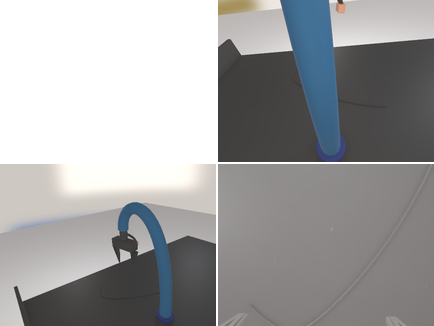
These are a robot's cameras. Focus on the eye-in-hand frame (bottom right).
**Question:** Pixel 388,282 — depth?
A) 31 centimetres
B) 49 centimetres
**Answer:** A) 31 centimetres

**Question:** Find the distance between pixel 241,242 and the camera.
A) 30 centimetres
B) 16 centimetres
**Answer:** A) 30 centimetres

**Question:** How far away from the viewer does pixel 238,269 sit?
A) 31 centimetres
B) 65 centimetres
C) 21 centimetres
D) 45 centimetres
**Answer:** A) 31 centimetres

